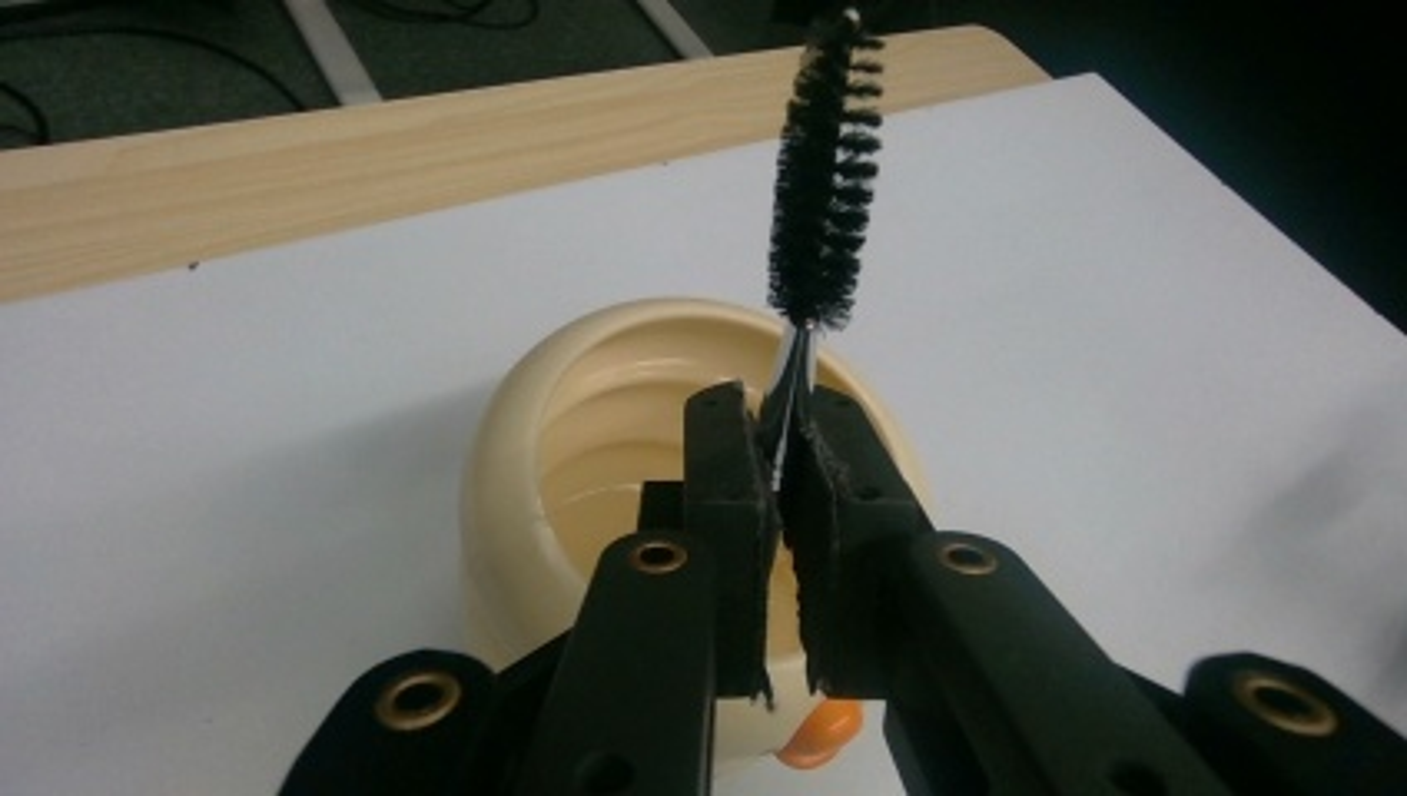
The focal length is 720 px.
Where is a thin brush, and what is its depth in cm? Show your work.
Position in the image: (827, 170)
Edges: (773, 237), (862, 247)
Apparent span = √((862 − 773)² + (247 − 237)²) = 90 px
Real span ≈ 1.1 cm
Distance = focal length × real span / apparent span = 720 × 1.1 / 90 = 8.8 cm
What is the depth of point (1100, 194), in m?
0.442
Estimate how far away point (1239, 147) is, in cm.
58.7
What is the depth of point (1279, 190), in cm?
57.4
